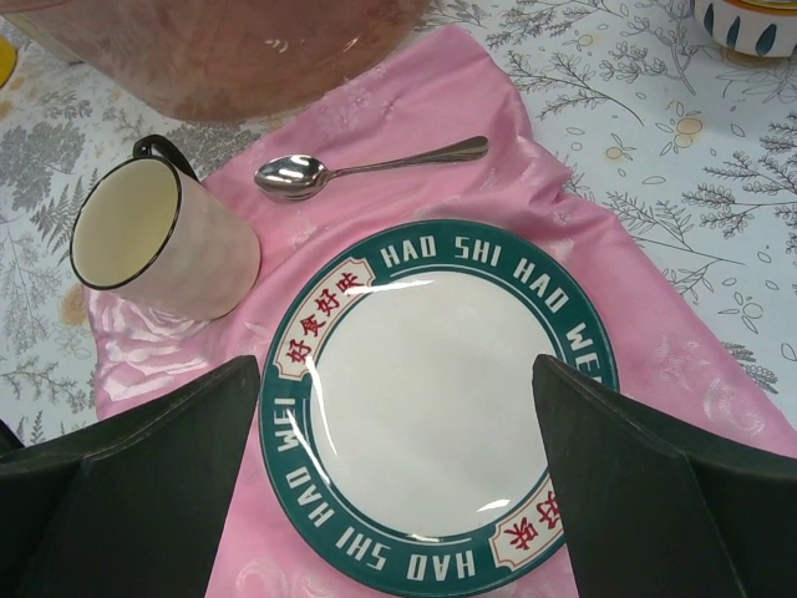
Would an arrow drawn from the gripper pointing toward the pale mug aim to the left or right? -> Left.
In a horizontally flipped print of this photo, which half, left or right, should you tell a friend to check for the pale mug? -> Right.
